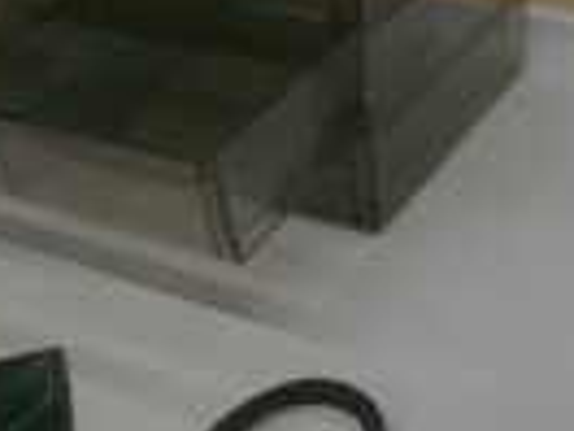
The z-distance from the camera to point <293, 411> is 25.6 centimetres.
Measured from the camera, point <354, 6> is 27.3 centimetres away.
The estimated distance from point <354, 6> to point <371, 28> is 1.0 centimetres.
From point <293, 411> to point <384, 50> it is 11.1 centimetres.
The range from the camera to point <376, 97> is 29.2 centimetres.
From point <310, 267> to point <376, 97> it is 5.8 centimetres.
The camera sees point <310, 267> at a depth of 30.8 centimetres.
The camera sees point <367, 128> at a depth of 29.2 centimetres.
